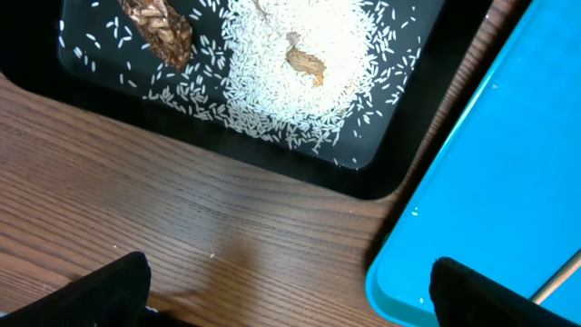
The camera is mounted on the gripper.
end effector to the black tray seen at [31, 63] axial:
12.7 centimetres
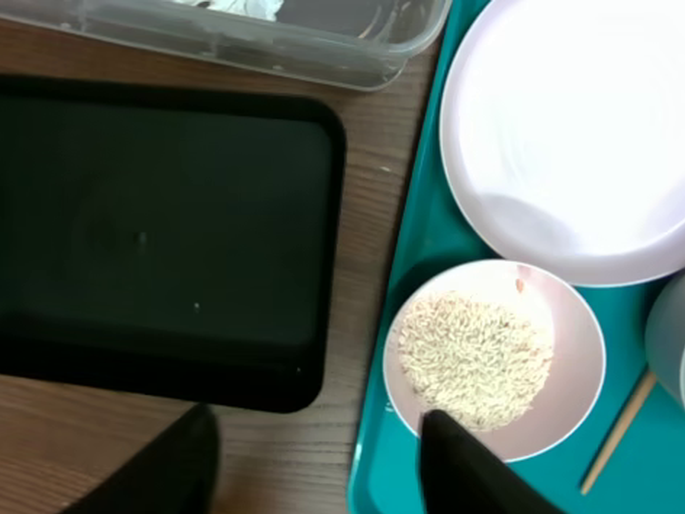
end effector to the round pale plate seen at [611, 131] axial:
20.9 centimetres
